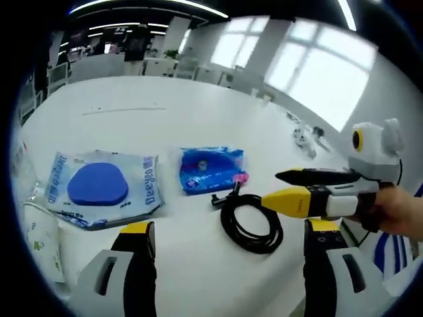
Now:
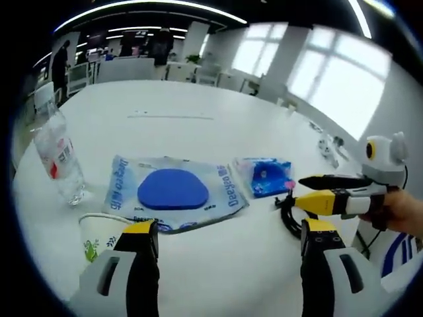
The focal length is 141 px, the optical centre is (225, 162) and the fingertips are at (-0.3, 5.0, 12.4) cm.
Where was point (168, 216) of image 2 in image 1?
[88, 212]
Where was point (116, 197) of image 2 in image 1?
[53, 191]
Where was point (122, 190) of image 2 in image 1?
[58, 185]
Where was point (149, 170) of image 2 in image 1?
[81, 165]
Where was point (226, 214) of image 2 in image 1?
[140, 214]
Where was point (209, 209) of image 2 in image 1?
[124, 207]
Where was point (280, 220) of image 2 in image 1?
[219, 225]
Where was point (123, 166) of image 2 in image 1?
[62, 163]
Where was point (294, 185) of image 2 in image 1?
[247, 179]
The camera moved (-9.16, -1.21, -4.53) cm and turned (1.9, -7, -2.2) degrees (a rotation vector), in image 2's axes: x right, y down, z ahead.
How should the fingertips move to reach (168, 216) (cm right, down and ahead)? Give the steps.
Match in image 1: (88, 212)
Lens distortion: too large to triangulate
Depth ≈ 17.3 cm
Right of the camera ≈ -7.8 cm
Down from the camera ≈ 7.5 cm
From the fingertips = (right, down, depth) - fingertips = (-7.8, 7.5, 17.3) - (-0.3, 5.0, 12.4) = (-7.5, 2.5, 4.9) cm
Between the fingers? no
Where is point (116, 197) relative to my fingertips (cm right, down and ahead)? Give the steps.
Match in image 1: (53, 191)
Lens distortion: too large to triangulate
Depth ≈ 15.0 cm
Right of the camera ≈ -15.2 cm
Down from the camera ≈ 4.9 cm
From the fingertips = (right, down, depth) - fingertips = (-15.2, 4.9, 15.0) - (-0.3, 5.0, 12.4) = (-14.9, -0.1, 2.6) cm
Between the fingers? no
